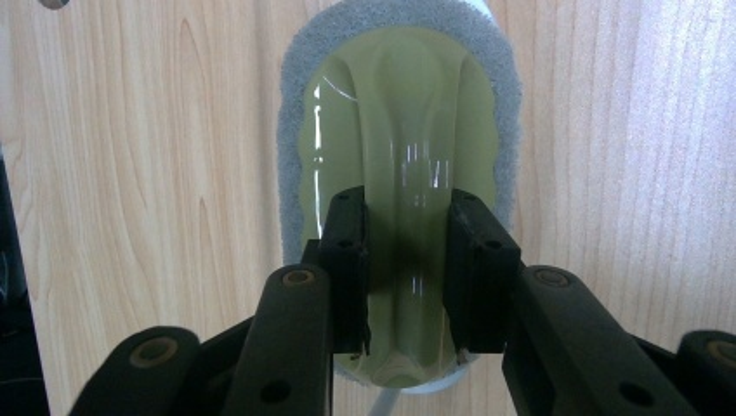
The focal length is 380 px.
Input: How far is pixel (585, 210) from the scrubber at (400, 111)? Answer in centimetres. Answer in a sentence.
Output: A string stretched from pixel (585, 210) to the scrubber at (400, 111) would measure 10 centimetres.
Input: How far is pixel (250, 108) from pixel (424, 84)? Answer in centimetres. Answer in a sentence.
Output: A string stretched from pixel (250, 108) to pixel (424, 84) would measure 13 centimetres.
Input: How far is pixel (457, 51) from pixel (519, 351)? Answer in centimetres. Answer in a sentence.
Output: A string stretched from pixel (457, 51) to pixel (519, 351) would measure 8 centimetres.
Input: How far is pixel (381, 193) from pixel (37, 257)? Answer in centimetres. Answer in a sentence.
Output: A string stretched from pixel (381, 193) to pixel (37, 257) would measure 33 centimetres.
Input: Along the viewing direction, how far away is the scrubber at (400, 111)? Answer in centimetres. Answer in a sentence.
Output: The distance from the camera to the scrubber at (400, 111) is 9 centimetres.
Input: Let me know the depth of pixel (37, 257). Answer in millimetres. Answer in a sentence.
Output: The depth of pixel (37, 257) is 291 millimetres.
